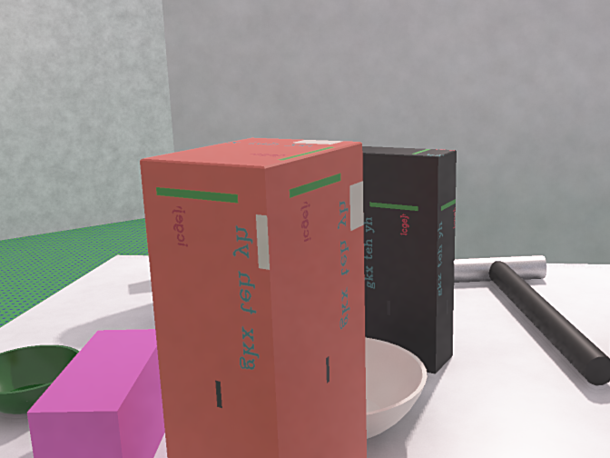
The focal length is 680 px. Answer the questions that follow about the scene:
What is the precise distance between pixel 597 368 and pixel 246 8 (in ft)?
2.66

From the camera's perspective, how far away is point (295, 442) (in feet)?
1.03

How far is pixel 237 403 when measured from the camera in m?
0.31

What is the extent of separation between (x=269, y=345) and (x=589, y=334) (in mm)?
445

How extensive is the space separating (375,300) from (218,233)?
0.31 metres

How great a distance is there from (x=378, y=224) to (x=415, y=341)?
10.2 cm

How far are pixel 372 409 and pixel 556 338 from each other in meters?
0.19

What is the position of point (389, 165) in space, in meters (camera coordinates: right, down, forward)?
(0.068, -0.050, 0.546)

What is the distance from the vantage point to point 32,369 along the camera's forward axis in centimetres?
57.5

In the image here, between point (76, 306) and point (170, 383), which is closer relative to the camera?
point (170, 383)

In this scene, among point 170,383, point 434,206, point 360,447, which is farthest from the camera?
point 434,206

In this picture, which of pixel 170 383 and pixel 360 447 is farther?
pixel 360 447

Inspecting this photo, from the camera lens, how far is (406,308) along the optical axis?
56.7 cm

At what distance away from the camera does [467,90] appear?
1.08 metres

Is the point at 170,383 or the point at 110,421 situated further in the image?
the point at 110,421

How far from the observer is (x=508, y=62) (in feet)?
3.47

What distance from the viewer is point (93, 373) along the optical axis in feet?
1.44

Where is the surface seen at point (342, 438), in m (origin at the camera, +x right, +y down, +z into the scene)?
(0.020, 0.109, 0.356)

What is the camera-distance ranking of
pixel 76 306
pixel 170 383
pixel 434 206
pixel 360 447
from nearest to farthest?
1. pixel 170 383
2. pixel 360 447
3. pixel 434 206
4. pixel 76 306

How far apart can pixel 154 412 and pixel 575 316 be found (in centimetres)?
42.9

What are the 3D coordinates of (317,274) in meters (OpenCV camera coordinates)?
(0.006, 0.021, 0.316)

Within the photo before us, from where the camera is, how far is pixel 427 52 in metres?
1.08

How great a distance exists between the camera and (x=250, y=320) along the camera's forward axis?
0.29 meters
